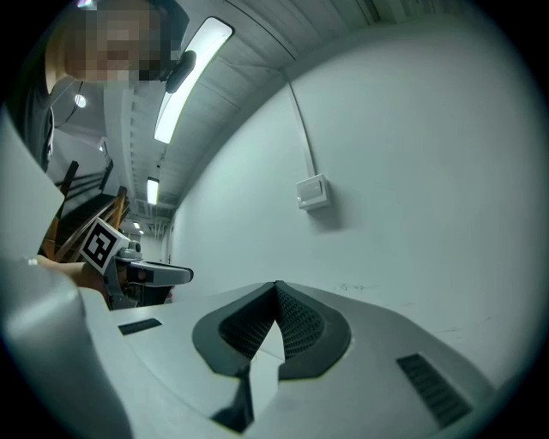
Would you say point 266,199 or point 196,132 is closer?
point 266,199

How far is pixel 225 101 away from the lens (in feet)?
3.255

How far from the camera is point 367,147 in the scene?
29.4cm

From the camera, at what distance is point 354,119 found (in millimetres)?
322

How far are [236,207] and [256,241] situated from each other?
0.857 feet

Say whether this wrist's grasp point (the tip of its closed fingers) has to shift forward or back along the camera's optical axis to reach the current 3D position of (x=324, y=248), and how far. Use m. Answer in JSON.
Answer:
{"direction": "forward", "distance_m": 0.236}

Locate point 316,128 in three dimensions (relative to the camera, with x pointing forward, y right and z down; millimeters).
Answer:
(422, 156, -345)

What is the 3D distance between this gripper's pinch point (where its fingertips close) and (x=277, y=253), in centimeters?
35.2

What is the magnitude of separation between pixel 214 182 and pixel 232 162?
31.2cm

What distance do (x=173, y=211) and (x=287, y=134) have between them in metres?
3.821

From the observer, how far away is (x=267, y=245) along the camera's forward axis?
49.2 centimetres

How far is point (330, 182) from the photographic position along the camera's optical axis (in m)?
0.361

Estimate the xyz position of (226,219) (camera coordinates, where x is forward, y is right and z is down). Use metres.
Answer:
(0.749, -0.287, 0.000)

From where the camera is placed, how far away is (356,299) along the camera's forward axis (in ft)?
0.847

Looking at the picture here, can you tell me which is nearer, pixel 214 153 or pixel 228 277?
pixel 228 277

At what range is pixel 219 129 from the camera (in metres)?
1.314

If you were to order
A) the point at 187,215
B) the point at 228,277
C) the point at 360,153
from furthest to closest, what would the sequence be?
1. the point at 187,215
2. the point at 228,277
3. the point at 360,153

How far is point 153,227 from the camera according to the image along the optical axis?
11.707ft

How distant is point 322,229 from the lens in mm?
355

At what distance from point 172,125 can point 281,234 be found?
1.328 m

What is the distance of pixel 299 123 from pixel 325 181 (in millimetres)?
326

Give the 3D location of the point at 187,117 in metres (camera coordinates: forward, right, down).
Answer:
(1.055, -0.970, -1.134)

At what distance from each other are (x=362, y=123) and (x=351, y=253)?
392mm

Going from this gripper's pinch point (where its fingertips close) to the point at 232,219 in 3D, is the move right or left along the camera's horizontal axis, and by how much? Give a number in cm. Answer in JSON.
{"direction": "left", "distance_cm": 22.7}

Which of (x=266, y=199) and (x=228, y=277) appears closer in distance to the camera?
(x=266, y=199)

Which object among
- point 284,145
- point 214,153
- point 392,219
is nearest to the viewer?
point 392,219

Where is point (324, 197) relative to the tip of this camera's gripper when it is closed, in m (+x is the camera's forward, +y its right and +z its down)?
(0.216, 0.136, -0.109)
